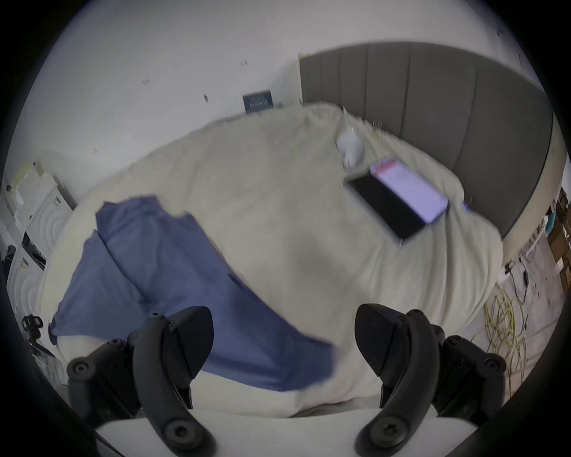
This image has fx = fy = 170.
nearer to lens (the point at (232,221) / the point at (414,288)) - The point at (414,288).
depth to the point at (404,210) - 9.1 inches.
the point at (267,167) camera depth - 13.6 inches.
